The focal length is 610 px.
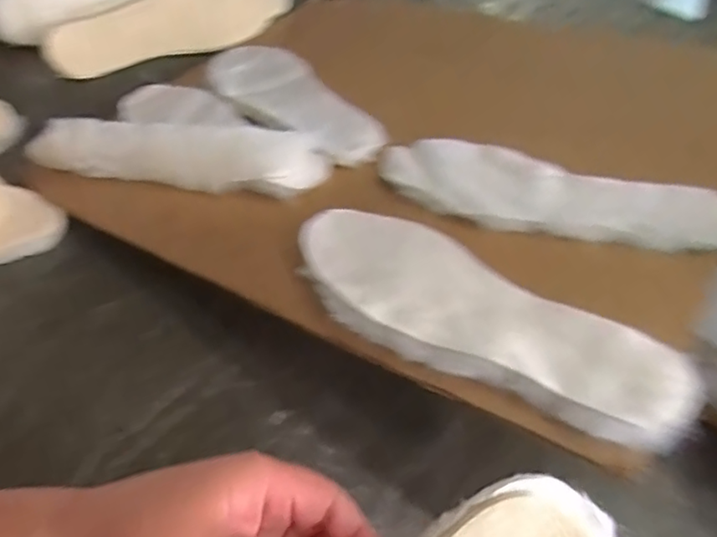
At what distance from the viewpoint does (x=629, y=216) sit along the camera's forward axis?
0.467 m

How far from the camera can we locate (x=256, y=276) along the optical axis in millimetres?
509

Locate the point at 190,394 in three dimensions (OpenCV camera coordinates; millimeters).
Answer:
(-131, 98, 477)

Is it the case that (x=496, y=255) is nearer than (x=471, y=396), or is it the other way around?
(x=471, y=396)

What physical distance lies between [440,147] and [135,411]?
1.104 feet

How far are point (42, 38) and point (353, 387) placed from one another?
55.7 centimetres

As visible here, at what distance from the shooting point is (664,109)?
2.875 feet

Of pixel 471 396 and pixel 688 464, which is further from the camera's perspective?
pixel 688 464

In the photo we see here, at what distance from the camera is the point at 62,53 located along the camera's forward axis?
0.694 meters

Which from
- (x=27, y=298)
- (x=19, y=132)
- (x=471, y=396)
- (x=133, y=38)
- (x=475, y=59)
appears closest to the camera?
(x=471, y=396)

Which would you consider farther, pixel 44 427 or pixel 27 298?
pixel 27 298

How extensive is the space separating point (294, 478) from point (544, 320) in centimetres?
19.8

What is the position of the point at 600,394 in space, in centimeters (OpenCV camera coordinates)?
(14.1, 7.3, 36.0)

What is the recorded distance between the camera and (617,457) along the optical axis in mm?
347

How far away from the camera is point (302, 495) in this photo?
283mm

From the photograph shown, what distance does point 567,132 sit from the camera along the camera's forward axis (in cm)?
93.7

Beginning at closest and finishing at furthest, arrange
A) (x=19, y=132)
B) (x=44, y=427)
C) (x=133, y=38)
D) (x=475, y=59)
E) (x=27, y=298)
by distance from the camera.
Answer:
(x=44, y=427)
(x=27, y=298)
(x=19, y=132)
(x=133, y=38)
(x=475, y=59)

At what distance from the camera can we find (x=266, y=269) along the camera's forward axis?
0.509m

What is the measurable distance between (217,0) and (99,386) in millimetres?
529

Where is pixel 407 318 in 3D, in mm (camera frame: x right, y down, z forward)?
(33, 33, 409)

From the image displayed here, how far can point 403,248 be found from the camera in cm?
46.0

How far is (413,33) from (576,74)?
25.1cm

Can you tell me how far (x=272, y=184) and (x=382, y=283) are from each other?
0.157 meters
